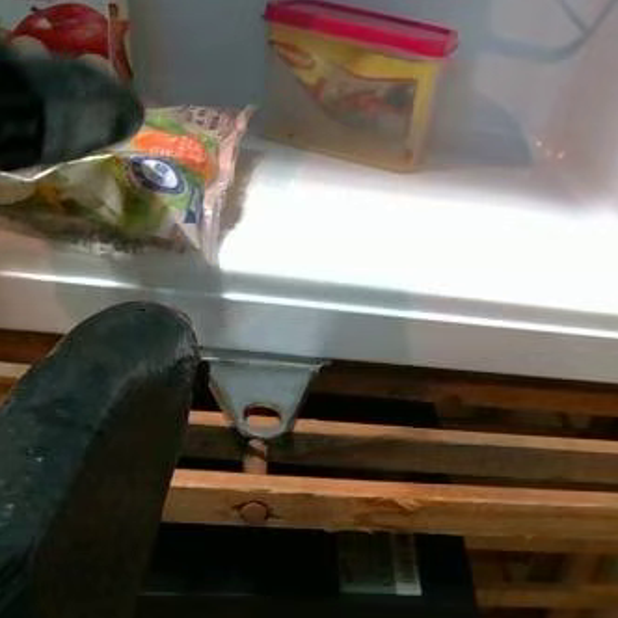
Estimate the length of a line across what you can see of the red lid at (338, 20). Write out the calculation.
True size ~ 9.7 cm
Opposite edges: (266, 5), (455, 46)
Size in pixels = sqrt((455 - 266)**2 + (46 - 5)**2) = 193 px
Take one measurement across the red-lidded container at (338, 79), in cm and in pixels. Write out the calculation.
True size ~ 8.7 cm
Opposite edges: (268, 63), (433, 101)
Size in pixels = sqrt((433 - 268)**2 + (101 - 63)**2) = 169 px
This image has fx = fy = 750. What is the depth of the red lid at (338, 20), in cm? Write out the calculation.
Distance from the camera = focal length * true size / size in pixels = 750 * 9.7 / 193 = 37.7 cm
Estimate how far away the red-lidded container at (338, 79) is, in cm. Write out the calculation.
Distance from the camera = focal length * true size / size in pixels = 750 * 8.7 / 169 = 38.6 cm
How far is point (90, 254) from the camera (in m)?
0.254
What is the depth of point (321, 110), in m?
0.391
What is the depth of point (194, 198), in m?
0.274
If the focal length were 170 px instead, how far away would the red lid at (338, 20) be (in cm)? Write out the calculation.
Distance from the camera = focal length * true size / size in pixels = 170 * 9.7 / 193 = 8.5 cm
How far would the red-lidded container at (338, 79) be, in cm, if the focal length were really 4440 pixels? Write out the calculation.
Distance from the camera = focal length * true size / size in pixels = 4440 * 8.7 / 169 = 228.6 cm
